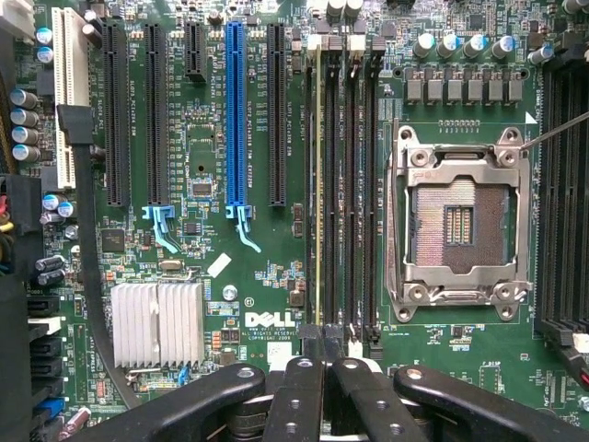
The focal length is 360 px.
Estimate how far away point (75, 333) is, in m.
0.194
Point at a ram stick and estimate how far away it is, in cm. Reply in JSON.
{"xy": [317, 184], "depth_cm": 18.5}
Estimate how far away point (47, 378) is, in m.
0.192
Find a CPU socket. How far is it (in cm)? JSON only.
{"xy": [458, 225], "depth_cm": 19.0}
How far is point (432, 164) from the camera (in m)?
0.187
